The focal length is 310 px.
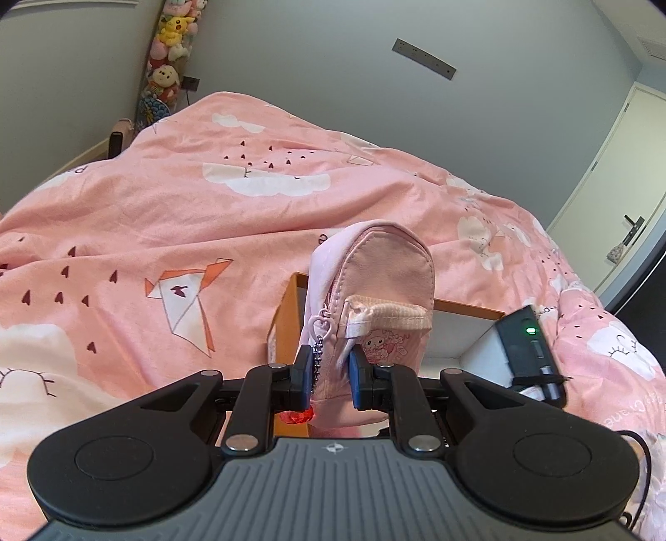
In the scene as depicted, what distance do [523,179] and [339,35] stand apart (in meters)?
1.66

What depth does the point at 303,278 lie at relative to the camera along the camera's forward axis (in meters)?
0.28

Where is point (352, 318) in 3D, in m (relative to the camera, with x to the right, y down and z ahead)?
(0.008, 0.018, 0.137)

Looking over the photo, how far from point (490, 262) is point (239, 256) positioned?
575 mm

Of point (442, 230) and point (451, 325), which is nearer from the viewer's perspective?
point (451, 325)

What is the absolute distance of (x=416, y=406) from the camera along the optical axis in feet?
0.25

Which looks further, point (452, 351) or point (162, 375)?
point (452, 351)

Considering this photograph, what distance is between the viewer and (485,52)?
1414 mm

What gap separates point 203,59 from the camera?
144.9 centimetres

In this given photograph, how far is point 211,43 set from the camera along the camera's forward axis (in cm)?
138.3

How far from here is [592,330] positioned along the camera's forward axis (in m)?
0.48

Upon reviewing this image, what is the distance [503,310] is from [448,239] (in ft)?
0.65

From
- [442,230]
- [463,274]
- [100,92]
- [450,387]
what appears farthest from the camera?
[100,92]

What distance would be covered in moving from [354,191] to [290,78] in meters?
1.52

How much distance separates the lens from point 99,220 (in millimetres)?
303

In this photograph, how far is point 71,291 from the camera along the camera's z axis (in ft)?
0.76

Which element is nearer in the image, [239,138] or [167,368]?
[167,368]

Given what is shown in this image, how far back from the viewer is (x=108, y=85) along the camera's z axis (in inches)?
41.62

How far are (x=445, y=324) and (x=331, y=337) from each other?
0.27m

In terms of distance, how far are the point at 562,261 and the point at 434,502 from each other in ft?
4.63

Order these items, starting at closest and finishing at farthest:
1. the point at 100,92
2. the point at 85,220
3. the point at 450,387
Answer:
1. the point at 450,387
2. the point at 85,220
3. the point at 100,92

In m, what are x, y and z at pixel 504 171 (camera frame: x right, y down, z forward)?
(1.248, -0.776, 1.939)

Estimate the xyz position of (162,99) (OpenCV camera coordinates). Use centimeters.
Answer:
(-101.2, -105.5, 141.2)
